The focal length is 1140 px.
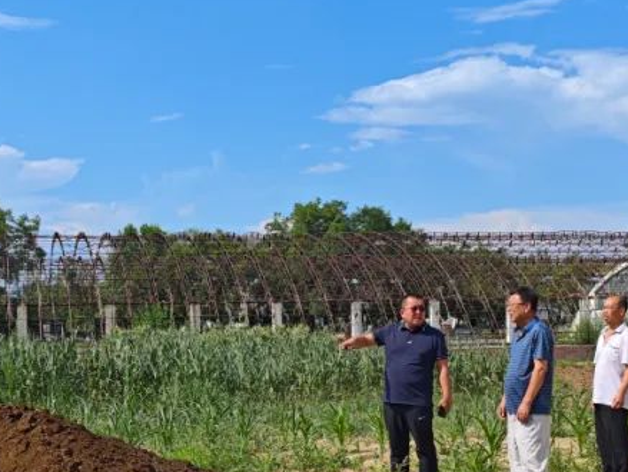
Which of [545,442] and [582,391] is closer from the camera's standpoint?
[545,442]

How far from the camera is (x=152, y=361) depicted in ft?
53.7

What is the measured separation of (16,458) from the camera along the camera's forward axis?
585 centimetres

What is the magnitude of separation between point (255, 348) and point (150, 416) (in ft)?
18.3

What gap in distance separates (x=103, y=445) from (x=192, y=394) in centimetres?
782

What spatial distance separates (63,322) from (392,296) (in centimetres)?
916

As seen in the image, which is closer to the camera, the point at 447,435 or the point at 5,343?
the point at 447,435

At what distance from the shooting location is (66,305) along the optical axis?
2955cm

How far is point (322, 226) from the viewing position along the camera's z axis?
52.3m

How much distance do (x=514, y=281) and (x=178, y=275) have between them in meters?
11.0

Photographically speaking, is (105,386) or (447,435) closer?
(447,435)

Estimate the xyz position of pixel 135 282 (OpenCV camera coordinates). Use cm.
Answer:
(-489, 127, 3093)

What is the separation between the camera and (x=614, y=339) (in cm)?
902

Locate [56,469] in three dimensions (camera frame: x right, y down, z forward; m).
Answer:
(-1.33, 1.20, 5.71)

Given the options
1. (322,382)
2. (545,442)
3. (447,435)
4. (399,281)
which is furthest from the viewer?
(399,281)

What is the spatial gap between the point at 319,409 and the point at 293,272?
62.1 ft

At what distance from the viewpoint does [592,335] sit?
3208cm

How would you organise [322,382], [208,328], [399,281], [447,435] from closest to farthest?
[447,435] → [322,382] → [208,328] → [399,281]

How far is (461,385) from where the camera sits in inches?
698

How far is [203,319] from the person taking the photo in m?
31.6

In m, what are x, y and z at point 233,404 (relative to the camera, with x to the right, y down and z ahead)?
(-0.96, 2.01, 13.45)

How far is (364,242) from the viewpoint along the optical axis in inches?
1397

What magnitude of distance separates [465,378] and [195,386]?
17.2 ft
